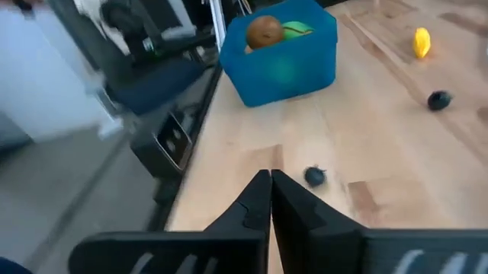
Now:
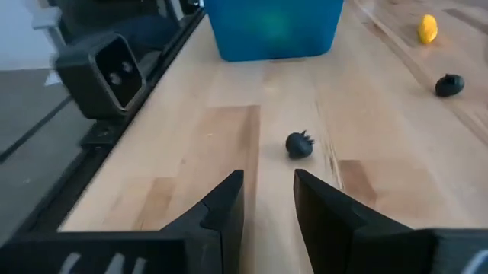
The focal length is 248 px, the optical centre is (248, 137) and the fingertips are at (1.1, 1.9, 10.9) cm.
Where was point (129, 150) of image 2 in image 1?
[189, 197]
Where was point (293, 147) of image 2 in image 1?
[309, 178]
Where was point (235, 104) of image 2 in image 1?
[261, 146]
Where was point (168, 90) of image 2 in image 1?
[207, 142]
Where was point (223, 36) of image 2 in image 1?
[243, 88]
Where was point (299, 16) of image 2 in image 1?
[301, 62]
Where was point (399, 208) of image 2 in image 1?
[398, 217]
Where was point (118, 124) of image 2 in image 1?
[177, 178]
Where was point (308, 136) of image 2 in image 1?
[320, 168]
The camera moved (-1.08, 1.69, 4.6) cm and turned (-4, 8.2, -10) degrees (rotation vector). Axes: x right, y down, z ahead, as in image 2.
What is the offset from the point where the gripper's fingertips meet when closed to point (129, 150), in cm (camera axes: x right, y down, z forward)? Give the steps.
In image 1: (189, 197)
Lens distortion: small
Corrected for the turn = (189, 197) rotated by (4, -8.2, 10) degrees = (143, 167)
Parallax in y = 167 - 150 = 17 px
Pixels from centre = 167 - 137 = 30 px
Depth = (focal length * move down - pixels from centre * move ahead) / parallax = (248 * 1.69 - 30 * 4.6) / 17 = (419.12 - 138) / 17 = 281.12 / 17 = 16.5 cm
Right of the camera = (x - centre x) * depth / focal length = (129 - 248) * 16.5 / 248 = -7.9 cm
Down from the camera = (y - centre y) * depth / focal length = (150 - 137) * 16.5 / 248 = 0.9 cm
Offset = (right, down, depth) - fingertips = (-7.9, 0.9, 16.5) - (1.1, 1.9, 10.9) = (-9.0, -1.0, 5.6) cm
Between the fingers? no
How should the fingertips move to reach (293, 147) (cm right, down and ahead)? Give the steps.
In image 1: (309, 178)
Lens distortion: small
Corrected for the turn = (309, 178) rotated by (4, -8.2, 10) degrees = (266, 166)
Parallax in x = 266 - 293 = -27 px
Pixels from centre = 266 - 248 = 18 px
Depth = (focal length * move right - pixels from centre * move ahead) / parallax = (248 * (-1.08) - 18 * 4.6) / (-27) = (-267.84 - 82.8) / (-27) = -350.64 / (-27) = 13.0 cm
Right of the camera = (x - centre x) * depth / focal length = (293 - 248) * 13.0 / 248 = 2.4 cm
Down from the camera = (y - centre y) * depth / focal length = (147 - 137) * 13.0 / 248 = 0.5 cm
Offset = (right, down, depth) - fingertips = (2.4, 0.5, 13.0) - (1.1, 1.9, 10.9) = (1.3, -1.4, 2.1) cm
Between the fingers? no
